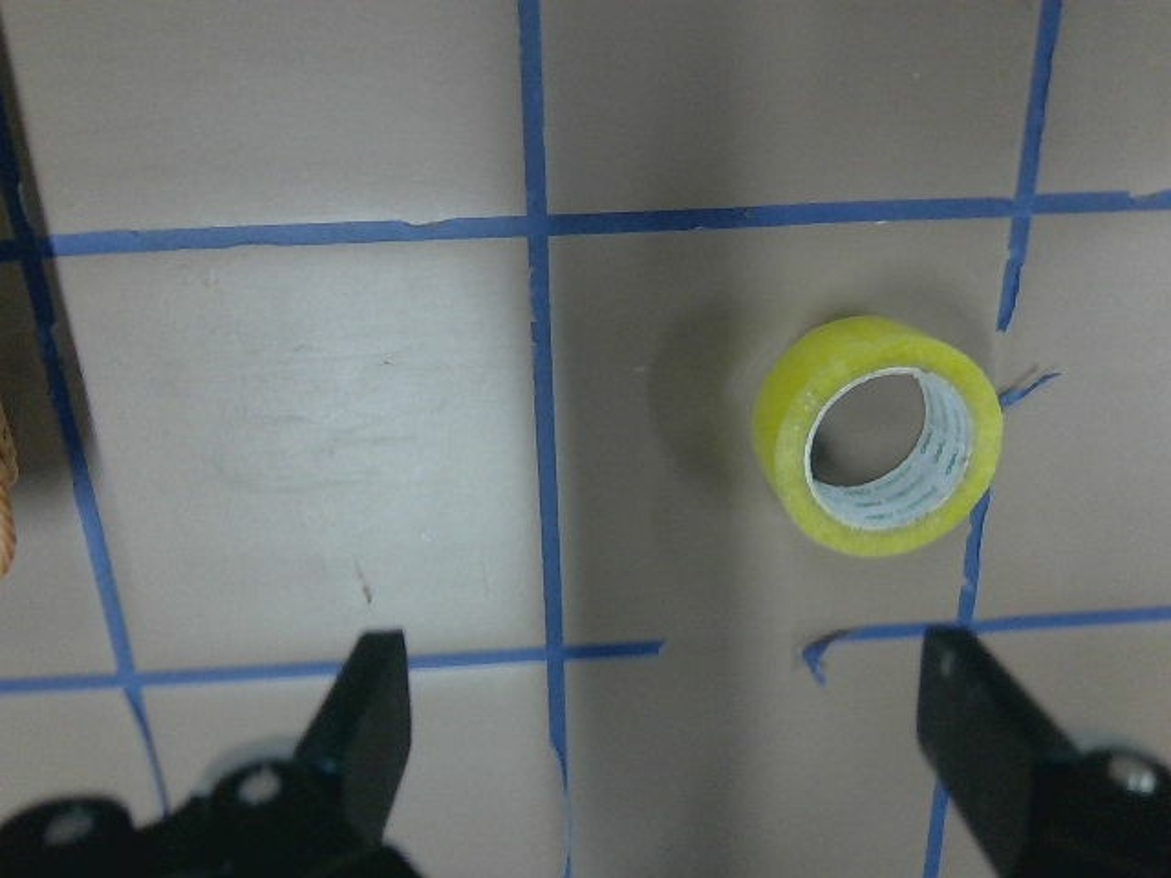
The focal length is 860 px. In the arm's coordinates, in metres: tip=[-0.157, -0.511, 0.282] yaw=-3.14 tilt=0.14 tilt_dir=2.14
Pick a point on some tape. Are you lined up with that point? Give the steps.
Tape: pixel (897, 513)
Spot straight below the gripper: (592, 334)
Error right in the picture ~ 0.150 m
Error up in the picture ~ -0.089 m
Picture right, in the arm's axes = (cos(yaw), sin(yaw)) = (cos(-3.14), sin(-3.14)) = (-1.000, -0.002)
Picture up, in the arm's axes = (-sin(yaw), cos(yaw)) = (0.002, -1.000)
Move = error right * picture right + error up * picture up = 0.150 * (-1.000, -0.002) + (-0.089) * (0.002, -1.000) = (-0.150, 0.089) m
Target = tip + move = (-0.157, -0.511) + (-0.150, 0.089) = (-0.307, -0.422) m
Length of the move = sqrt((-0.150)**2 + 0.089**2) = 0.174 m
Lined up (within 0.02 m)? 0.174 >= 0.02, so no
